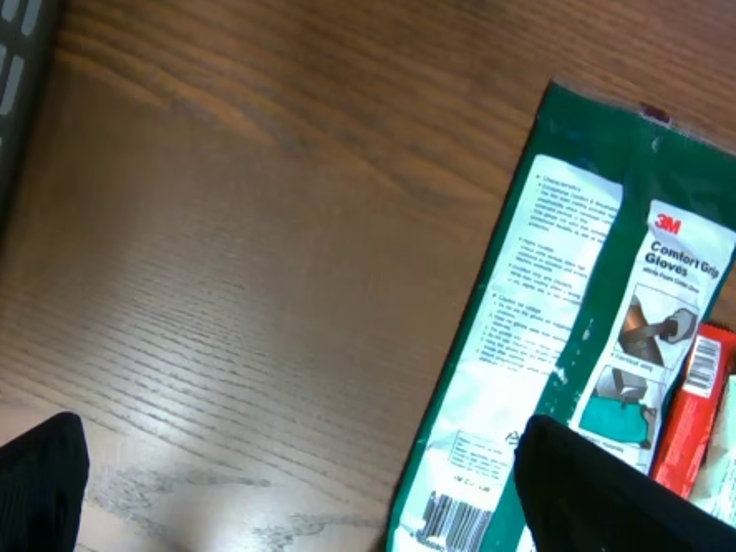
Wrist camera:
Q: Lateral shift needed to align the end effector with the red snack packet at x=697, y=401? Report lengths in centimeters.
A: The lateral move that lines the hand up with the red snack packet at x=697, y=401 is 22.7 centimeters right.
Q: How much reach is still needed along the approach axis to get level with the red snack packet at x=697, y=401? Report lengths in centimeters.
A: The red snack packet at x=697, y=401 lies ahead of the gripper tips, along the gripper axis, by 16.5 centimeters.
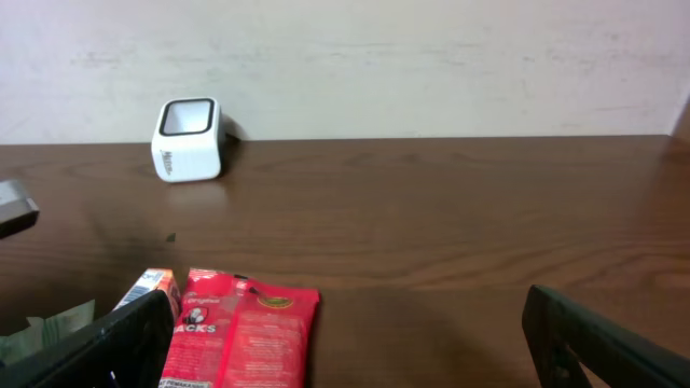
Q: Lateral shift needed to align the end effector with the red snack packet at x=238, y=345? Report lengths in centimeters.
A: The lateral move that lines the hand up with the red snack packet at x=238, y=345 is 6.9 centimeters left.
Q: How much reach is still needed along the approach axis to get level with the red snack packet at x=238, y=345? Report lengths in centimeters.
A: The red snack packet at x=238, y=345 lies ahead of the gripper tips, along the gripper axis, by 9.6 centimeters.
